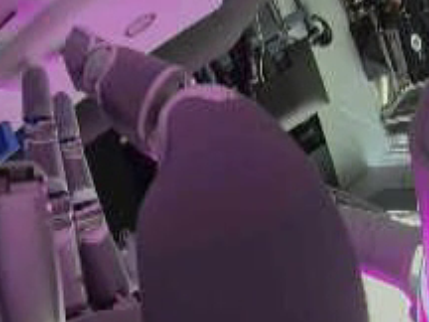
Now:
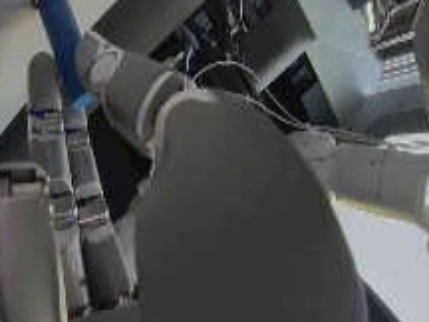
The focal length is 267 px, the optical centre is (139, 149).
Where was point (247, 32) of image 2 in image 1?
[265, 84]
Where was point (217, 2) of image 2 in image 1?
[244, 52]
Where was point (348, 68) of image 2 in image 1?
[356, 136]
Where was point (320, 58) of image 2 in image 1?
[330, 122]
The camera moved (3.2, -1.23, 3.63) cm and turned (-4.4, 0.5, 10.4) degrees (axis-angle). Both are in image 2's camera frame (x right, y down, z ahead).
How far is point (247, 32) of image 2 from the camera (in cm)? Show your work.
Match in image 1: (265, 84)
Lens distortion: too large to triangulate
Depth ~ 138.4 cm
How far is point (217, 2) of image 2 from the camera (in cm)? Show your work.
Match in image 1: (244, 52)
Lens distortion: too large to triangulate
Depth ~ 62.2 cm
